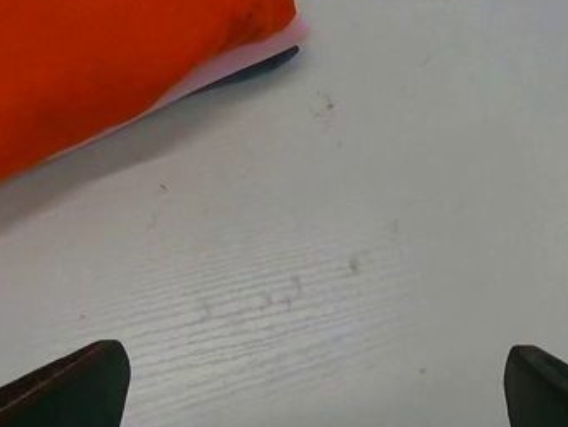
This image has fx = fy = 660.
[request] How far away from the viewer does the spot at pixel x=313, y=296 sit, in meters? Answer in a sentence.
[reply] Measured from the camera, the spot at pixel x=313, y=296 is 0.325 meters away.
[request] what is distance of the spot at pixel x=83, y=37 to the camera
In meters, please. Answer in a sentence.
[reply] The picture puts the spot at pixel x=83, y=37 at a depth of 0.275 meters.
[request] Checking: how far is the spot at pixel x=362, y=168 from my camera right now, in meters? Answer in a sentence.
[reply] Seen from the camera, the spot at pixel x=362, y=168 lies at a depth of 0.343 meters.
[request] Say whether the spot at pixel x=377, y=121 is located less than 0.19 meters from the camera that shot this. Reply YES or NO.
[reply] NO
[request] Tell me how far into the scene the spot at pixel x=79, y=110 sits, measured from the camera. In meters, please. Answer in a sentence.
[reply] Measured from the camera, the spot at pixel x=79, y=110 is 0.281 meters away.
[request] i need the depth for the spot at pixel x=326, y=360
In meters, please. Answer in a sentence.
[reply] The range from the camera to the spot at pixel x=326, y=360 is 0.317 meters.
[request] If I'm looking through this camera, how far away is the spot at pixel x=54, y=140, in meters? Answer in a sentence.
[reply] The distance from the camera to the spot at pixel x=54, y=140 is 0.286 meters.
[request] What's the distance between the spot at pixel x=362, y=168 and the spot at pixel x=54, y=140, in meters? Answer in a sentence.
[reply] A string stretched from the spot at pixel x=362, y=168 to the spot at pixel x=54, y=140 would measure 0.148 meters.
